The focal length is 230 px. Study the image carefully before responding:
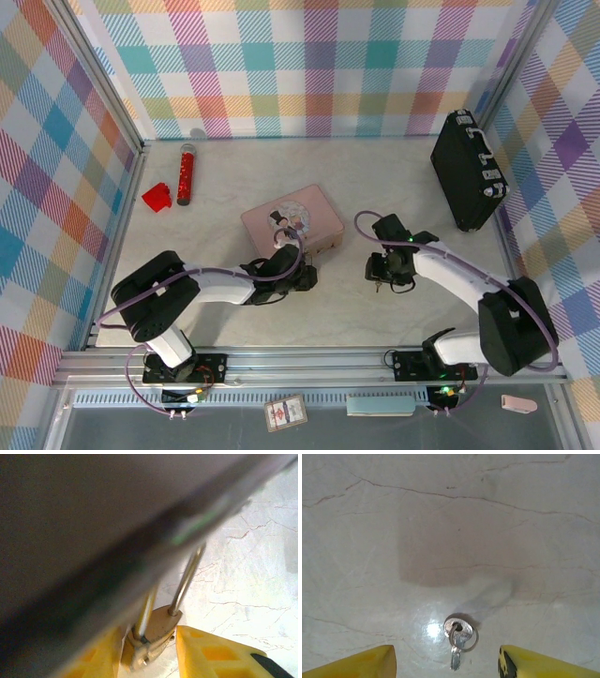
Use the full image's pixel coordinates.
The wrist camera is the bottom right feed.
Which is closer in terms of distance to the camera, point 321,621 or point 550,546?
point 550,546

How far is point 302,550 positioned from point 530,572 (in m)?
0.12

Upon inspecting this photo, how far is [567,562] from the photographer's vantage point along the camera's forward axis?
10.9 centimetres

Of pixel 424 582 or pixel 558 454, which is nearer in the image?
pixel 558 454

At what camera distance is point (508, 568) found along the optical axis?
0.370 feet

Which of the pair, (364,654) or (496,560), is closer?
(364,654)

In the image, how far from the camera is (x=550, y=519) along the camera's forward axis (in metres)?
0.10

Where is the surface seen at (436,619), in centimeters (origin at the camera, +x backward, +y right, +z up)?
(-12.5, -0.8, -2.9)

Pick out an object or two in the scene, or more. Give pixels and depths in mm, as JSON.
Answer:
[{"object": "tiny silvery key", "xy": [458, 638], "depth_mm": 126}]

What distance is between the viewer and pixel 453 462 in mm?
103

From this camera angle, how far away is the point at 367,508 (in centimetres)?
11.3

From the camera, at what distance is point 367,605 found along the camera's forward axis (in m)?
0.13

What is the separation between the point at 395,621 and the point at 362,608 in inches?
0.77

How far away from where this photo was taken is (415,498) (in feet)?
0.36

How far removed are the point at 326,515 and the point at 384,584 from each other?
46 mm

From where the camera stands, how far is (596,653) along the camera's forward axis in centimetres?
11.9

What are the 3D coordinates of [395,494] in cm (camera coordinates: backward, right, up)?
(-11.0, -2.6, 3.4)
